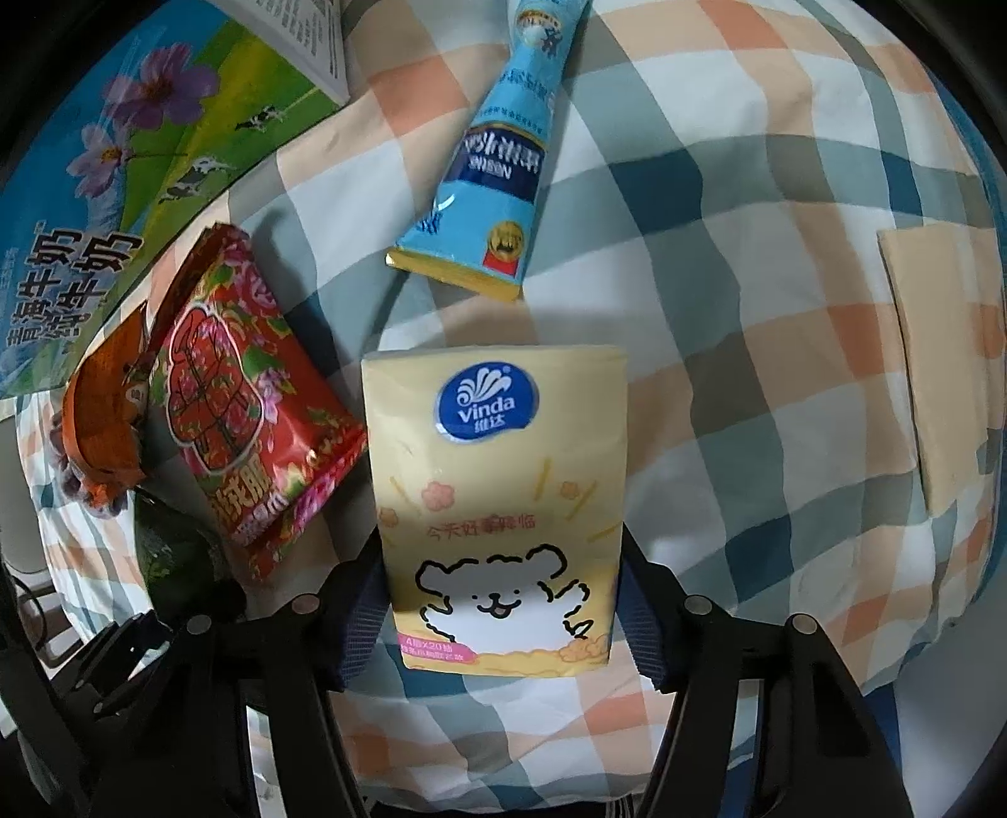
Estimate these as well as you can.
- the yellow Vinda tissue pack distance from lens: 9 cm.
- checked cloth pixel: (755, 315)
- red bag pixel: (245, 402)
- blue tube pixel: (496, 170)
